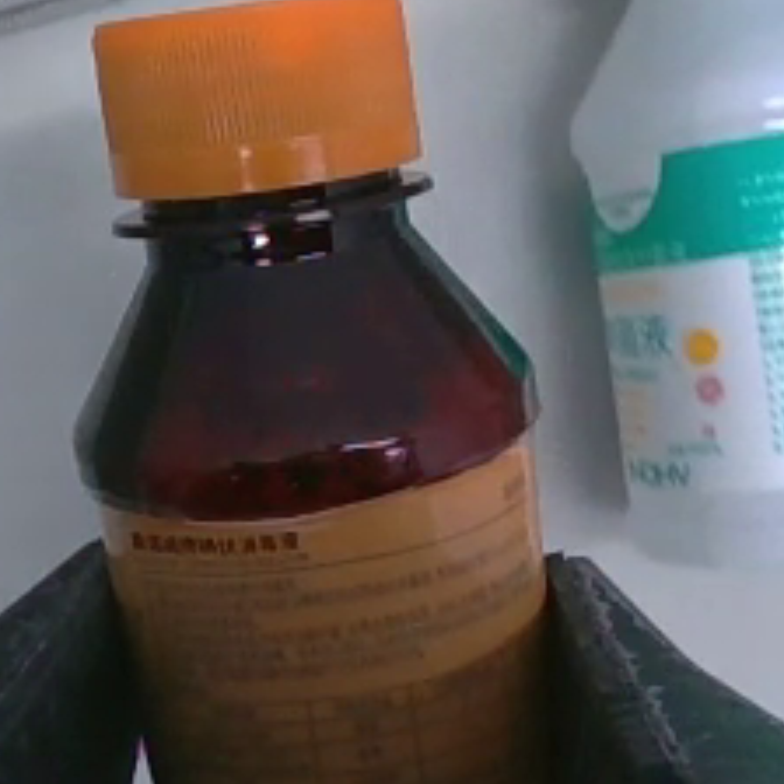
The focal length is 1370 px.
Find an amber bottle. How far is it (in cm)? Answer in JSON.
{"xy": [306, 414], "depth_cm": 11.3}
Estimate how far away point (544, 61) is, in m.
0.206
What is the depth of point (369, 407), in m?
0.114
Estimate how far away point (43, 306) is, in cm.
19.3
